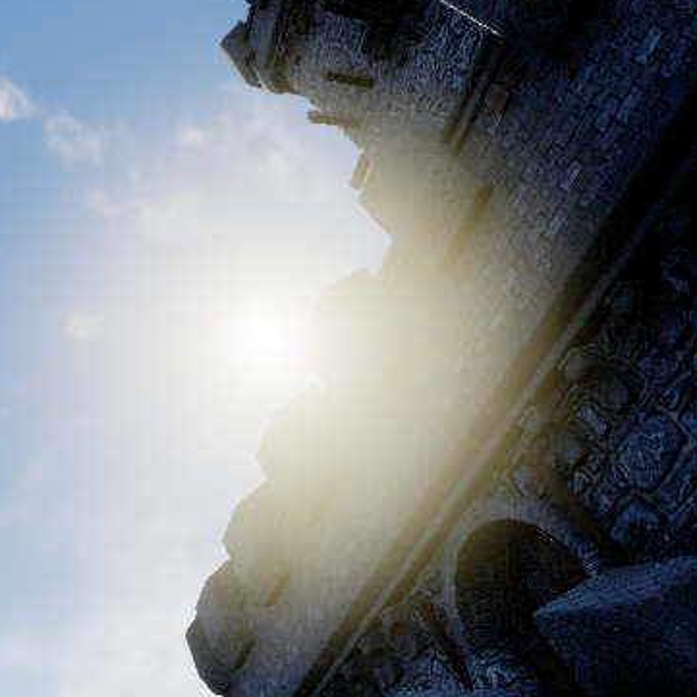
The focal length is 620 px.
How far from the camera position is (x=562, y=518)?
8103mm

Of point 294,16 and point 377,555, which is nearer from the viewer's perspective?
point 377,555

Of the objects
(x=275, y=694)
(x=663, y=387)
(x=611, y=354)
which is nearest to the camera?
(x=663, y=387)

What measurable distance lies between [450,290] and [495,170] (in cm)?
175

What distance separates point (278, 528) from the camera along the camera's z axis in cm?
1331

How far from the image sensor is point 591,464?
773 centimetres

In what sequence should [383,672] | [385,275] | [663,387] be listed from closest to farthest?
[663,387] < [385,275] < [383,672]

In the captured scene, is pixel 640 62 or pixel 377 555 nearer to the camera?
pixel 640 62

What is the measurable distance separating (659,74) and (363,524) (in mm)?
8095

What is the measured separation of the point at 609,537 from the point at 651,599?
7.42 feet

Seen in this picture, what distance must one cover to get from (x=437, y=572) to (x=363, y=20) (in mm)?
13102

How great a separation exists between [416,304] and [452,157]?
87.9 inches

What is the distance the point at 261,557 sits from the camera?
1315cm

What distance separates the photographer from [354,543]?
442 inches

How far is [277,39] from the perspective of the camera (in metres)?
19.8

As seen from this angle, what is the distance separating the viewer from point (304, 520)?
1193cm

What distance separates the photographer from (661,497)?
7072 millimetres

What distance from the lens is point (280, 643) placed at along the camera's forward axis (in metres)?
13.9

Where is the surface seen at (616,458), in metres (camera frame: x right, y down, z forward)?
(3.20, 1.28, 7.45)

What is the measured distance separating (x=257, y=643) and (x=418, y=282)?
10.1 meters

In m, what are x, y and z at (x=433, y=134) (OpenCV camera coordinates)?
(1.23, -3.08, 8.57)

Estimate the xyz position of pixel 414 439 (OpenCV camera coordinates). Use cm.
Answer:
(102, 135, 960)

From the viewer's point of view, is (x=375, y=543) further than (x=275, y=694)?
No
